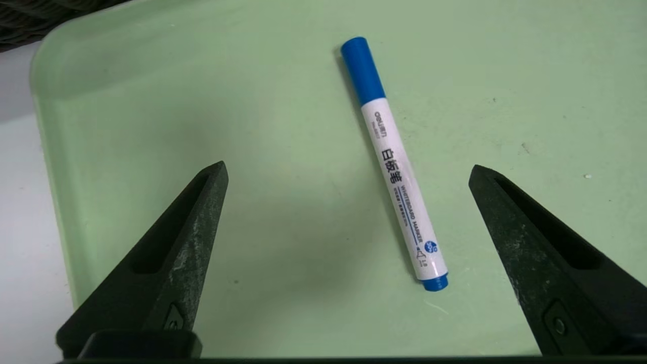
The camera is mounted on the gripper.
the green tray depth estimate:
20 centimetres
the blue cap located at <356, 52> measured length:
4 centimetres
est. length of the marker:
14 centimetres
